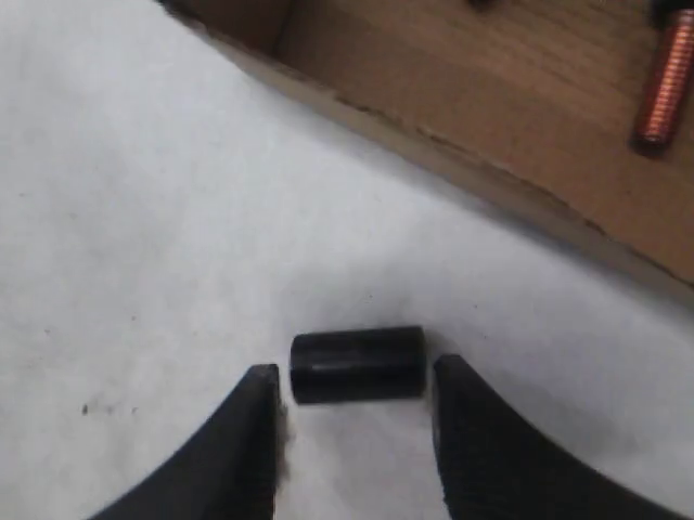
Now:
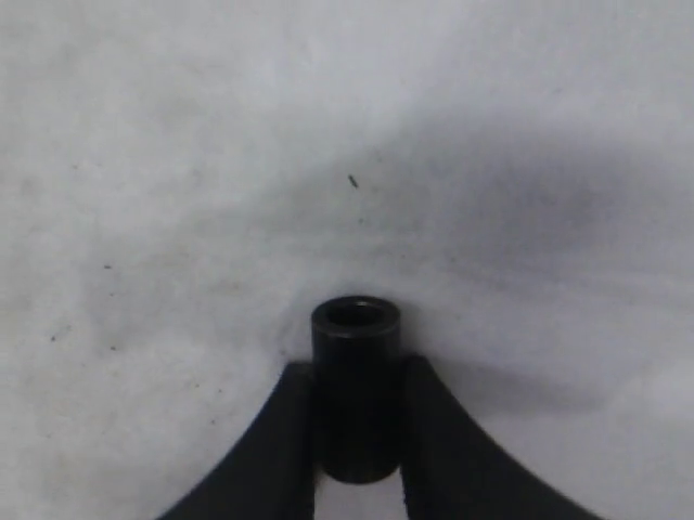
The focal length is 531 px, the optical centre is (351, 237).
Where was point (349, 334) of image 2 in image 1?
moved
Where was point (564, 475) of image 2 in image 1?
out of view
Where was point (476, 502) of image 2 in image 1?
on the gripper
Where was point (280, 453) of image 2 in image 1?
on the gripper
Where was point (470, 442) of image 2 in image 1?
on the gripper
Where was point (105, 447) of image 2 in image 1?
out of view
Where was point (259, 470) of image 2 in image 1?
on the gripper
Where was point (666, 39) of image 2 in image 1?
out of view
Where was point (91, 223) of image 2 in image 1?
out of view
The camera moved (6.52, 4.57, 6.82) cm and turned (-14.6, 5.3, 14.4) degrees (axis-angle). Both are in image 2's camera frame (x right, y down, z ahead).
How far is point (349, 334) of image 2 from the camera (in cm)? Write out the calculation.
Match in image 1: it moved, so can't triangulate
Estimated depth ~ 9.6 cm
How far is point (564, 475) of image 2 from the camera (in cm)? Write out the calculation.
Match in image 1: out of view, so can't triangulate
Estimated depth ~ 12.2 cm
